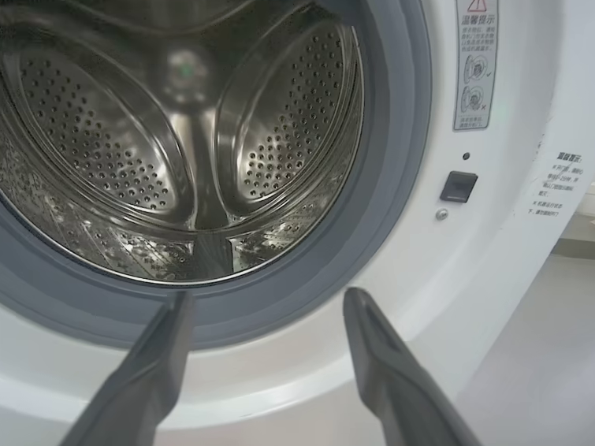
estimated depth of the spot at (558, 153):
0.262 m
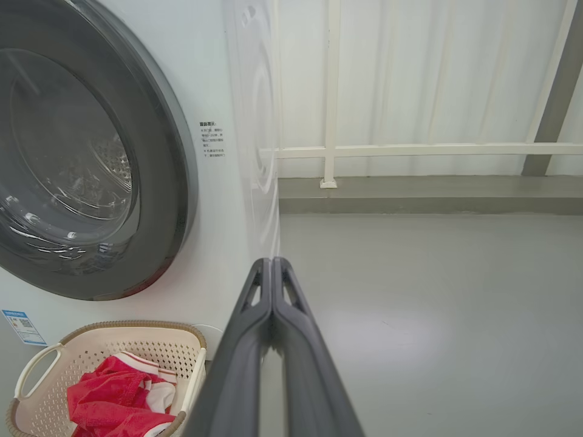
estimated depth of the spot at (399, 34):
1.104 m
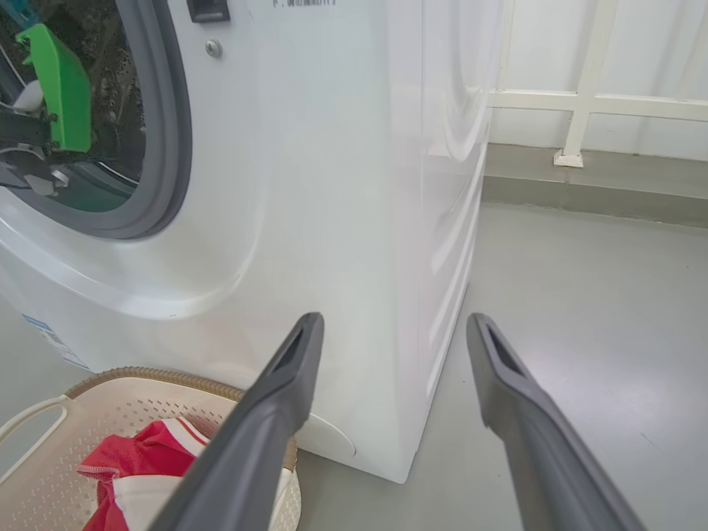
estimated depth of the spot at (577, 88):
0.771 m
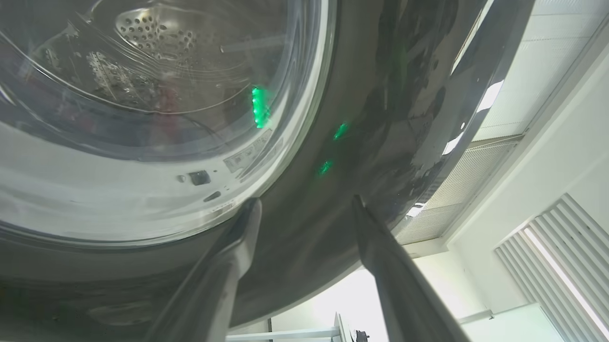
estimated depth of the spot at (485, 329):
1.149 m
